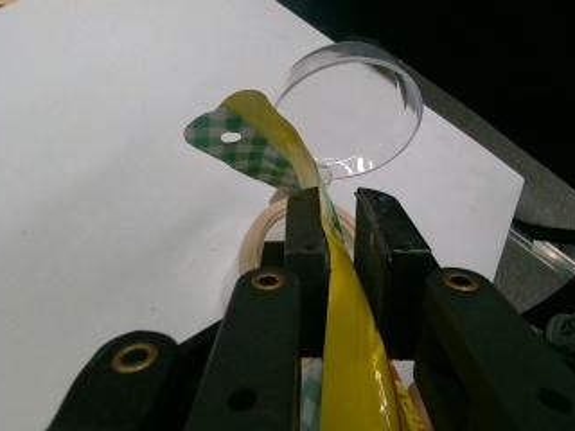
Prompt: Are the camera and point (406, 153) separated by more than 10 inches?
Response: yes

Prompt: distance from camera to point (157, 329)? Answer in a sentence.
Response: The distance between the lens and point (157, 329) is 26.9 centimeters.

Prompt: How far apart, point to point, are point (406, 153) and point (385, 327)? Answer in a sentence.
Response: Point (385, 327) lies at a distance from point (406, 153) of about 35.3 centimeters.

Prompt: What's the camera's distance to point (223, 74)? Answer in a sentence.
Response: From where the picture was taken, point (223, 74) is about 38.4 centimeters away.

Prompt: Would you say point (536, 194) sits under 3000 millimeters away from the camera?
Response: yes

